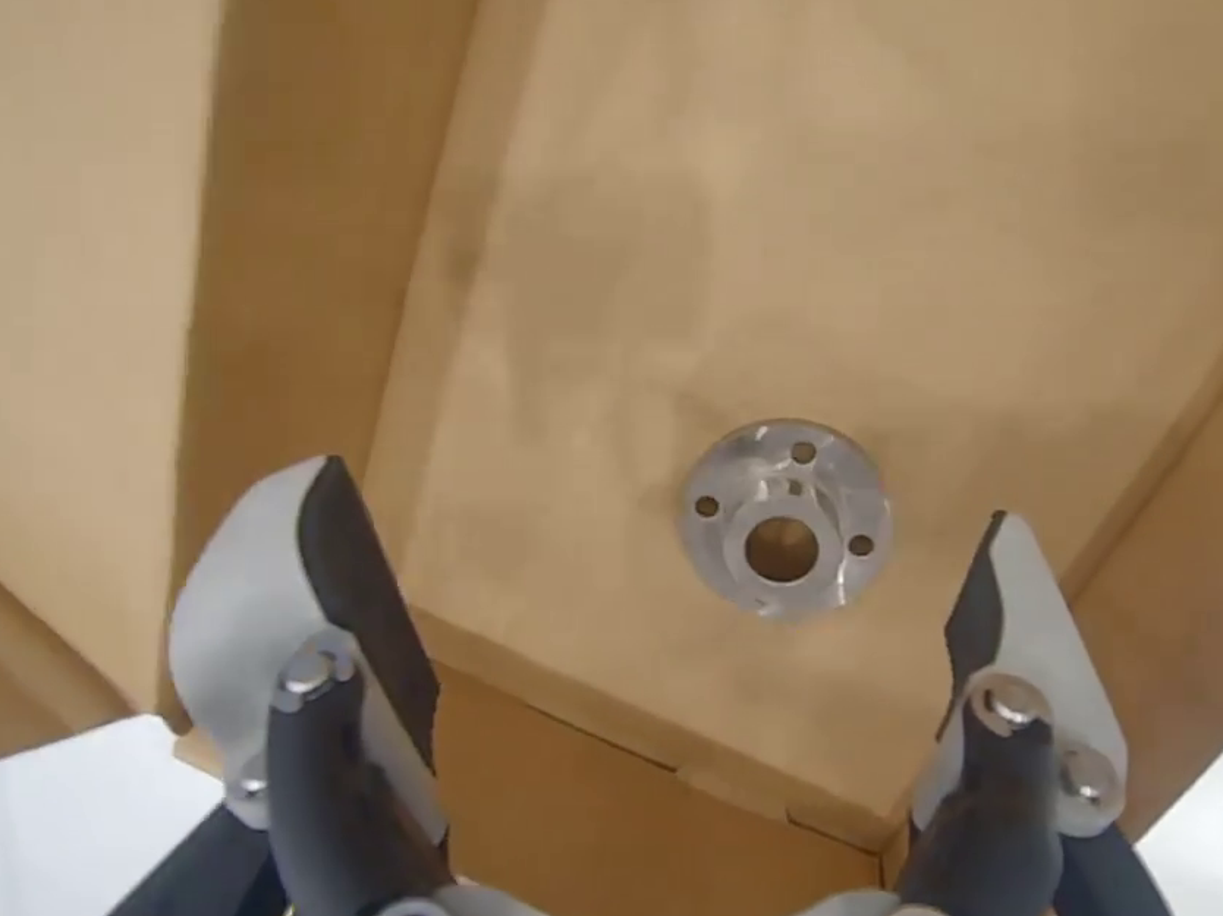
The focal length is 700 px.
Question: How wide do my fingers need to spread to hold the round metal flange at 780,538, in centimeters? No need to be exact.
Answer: roughly 6 centimeters

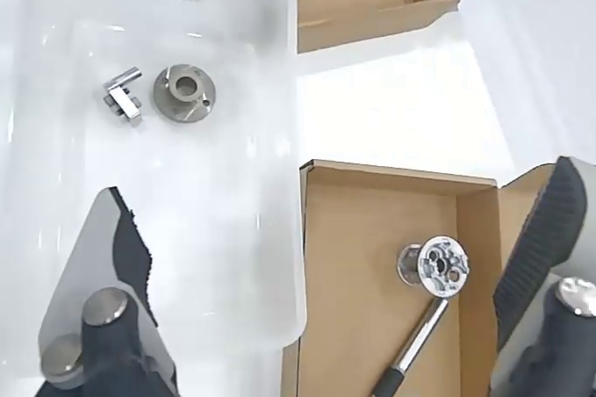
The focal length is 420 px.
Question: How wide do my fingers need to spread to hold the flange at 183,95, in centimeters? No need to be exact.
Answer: roughly 6 centimeters

